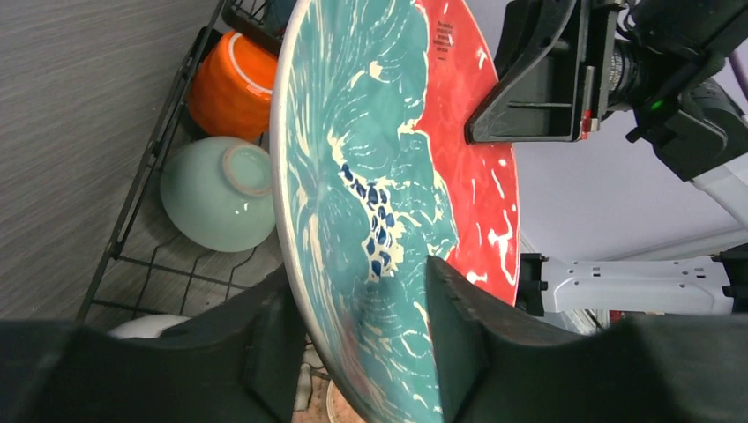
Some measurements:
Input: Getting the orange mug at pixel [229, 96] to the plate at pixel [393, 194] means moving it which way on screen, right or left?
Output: Right
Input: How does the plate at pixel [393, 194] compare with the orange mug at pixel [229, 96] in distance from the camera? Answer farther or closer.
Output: Closer
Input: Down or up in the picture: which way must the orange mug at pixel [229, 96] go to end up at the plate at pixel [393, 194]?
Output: Down
